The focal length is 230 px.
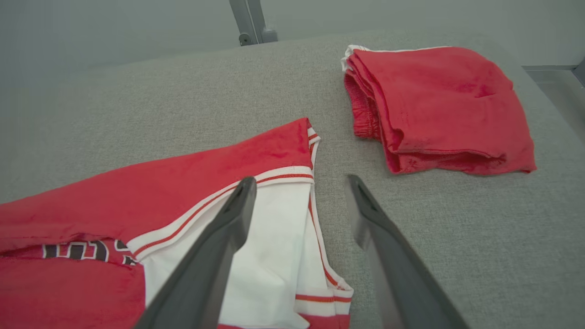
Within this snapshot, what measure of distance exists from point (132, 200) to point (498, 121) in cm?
34.7

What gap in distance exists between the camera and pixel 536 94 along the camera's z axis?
25.6cm

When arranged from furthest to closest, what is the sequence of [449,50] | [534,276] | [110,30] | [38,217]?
[110,30]
[449,50]
[38,217]
[534,276]

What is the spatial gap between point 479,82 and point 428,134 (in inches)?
4.36

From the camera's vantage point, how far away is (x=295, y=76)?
0.298m

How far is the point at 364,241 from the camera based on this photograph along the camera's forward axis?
0.082 meters

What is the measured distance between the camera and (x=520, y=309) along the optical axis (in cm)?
15.6

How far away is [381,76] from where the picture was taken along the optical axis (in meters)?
0.212

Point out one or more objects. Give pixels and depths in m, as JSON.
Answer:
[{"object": "metal post", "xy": [251, 22], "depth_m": 0.593}]

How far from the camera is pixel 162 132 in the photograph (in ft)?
0.879

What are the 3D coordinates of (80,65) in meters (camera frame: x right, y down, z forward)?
(-0.671, -0.318, 0.688)

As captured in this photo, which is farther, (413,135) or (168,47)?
(168,47)

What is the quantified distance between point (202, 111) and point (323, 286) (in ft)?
0.773

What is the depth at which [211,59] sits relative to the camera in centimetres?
35.5

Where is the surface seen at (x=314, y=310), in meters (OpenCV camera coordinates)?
(0.017, 0.105, 0.160)

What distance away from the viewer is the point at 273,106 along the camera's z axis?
0.889 ft

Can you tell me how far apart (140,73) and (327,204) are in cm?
36.0
